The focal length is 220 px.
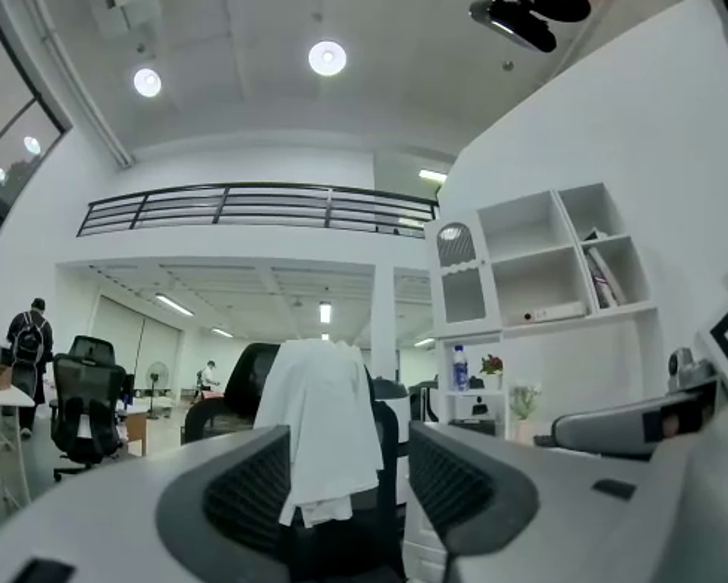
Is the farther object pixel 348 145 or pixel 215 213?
pixel 348 145

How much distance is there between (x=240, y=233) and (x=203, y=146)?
2.764 m

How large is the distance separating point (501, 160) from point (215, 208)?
3.634m

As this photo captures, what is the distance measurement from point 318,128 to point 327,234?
7.969 ft

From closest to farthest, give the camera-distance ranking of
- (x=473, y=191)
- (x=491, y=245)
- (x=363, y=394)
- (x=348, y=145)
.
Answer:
(x=363, y=394) → (x=491, y=245) → (x=473, y=191) → (x=348, y=145)

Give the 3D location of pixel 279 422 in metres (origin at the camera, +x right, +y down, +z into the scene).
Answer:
(-0.164, 0.253, 0.375)

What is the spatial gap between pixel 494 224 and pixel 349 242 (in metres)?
1.799

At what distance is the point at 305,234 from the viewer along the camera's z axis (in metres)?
2.688

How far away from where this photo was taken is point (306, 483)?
1.037 feet

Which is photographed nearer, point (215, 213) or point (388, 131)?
point (215, 213)

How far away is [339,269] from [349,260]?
255 millimetres

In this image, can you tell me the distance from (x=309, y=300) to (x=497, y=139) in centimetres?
383.5

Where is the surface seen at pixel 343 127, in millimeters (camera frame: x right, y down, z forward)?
(-328, -2950, 3620)

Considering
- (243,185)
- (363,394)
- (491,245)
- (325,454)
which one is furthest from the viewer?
(243,185)

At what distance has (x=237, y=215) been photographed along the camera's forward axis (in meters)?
2.828

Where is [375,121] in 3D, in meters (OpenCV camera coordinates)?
(0.221, -3.021, 3.561)

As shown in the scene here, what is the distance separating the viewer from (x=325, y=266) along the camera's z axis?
2.787 meters

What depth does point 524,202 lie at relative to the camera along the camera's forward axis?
1034mm

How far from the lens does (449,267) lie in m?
1.107

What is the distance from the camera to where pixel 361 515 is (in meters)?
0.384

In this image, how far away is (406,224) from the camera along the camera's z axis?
10.819 feet

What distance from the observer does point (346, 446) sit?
0.393m

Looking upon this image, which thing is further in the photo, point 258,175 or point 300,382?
point 258,175
